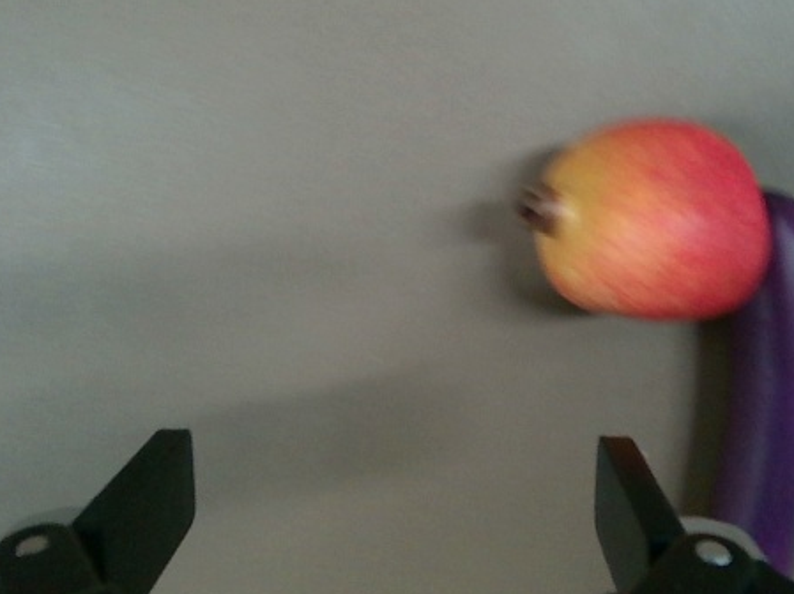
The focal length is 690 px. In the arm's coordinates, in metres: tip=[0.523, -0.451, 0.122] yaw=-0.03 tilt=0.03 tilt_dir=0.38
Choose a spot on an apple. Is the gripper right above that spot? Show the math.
Apple: pixel (655, 223)
Going straight down, the gripper lands at: (406, 342)
Gap right in the image ~ 0.080 m
Gap up in the image ~ 0.054 m
Image right, in the arm's axes = (cos(yaw), sin(yaw)) = (cos(-0.03), sin(-0.03)) = (1.000, -0.030)
Image up, in the arm's axes = (-sin(yaw), cos(yaw)) = (0.030, 1.000)
Move = gap right * image right + gap up * image up = 0.080 * (1.000, -0.030) + 0.054 * (0.030, 1.000) = (0.082, 0.052) m
Target = tip + move = (0.523, -0.451) + (0.082, 0.052) = (0.605, -0.399) m
Length of the move = sqrt(0.082**2 + 0.052**2) = 0.097 m
Lined up (within 0.02 m)? 0.097 >= 0.02, so no
